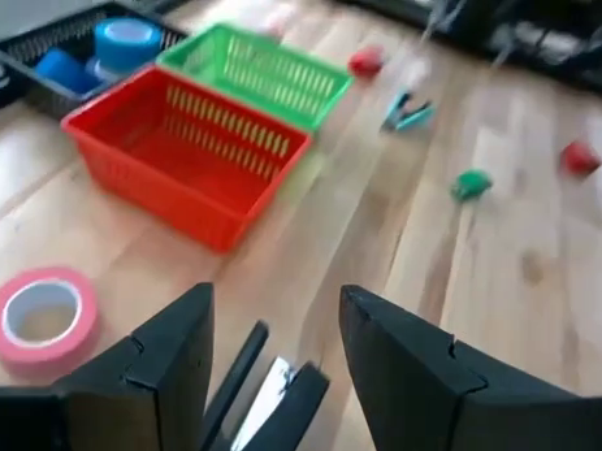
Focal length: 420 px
If the camera image were accidentally flipped horizontally once, which side of the gripper would the pink tape roll be on, left or right? Format: JSON
=> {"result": "right"}
If you were aiming the camera, would you swing it left or right to put the pink tape roll dead centre? Format: JSON
=> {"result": "left"}
